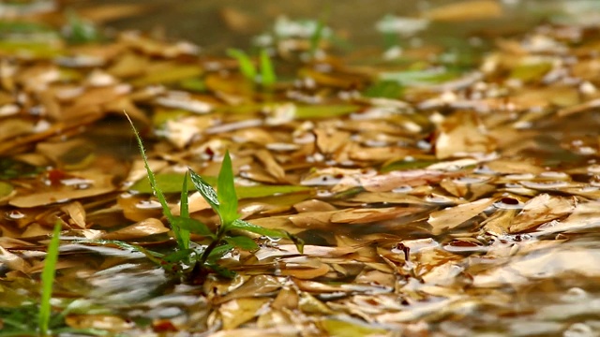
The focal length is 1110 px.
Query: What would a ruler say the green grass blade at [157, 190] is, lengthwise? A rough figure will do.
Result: 8 cm
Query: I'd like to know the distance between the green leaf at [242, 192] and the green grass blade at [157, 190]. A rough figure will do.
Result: 10 cm
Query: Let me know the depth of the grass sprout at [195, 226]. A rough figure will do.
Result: 58 cm
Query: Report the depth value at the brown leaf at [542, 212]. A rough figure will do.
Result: 63 cm
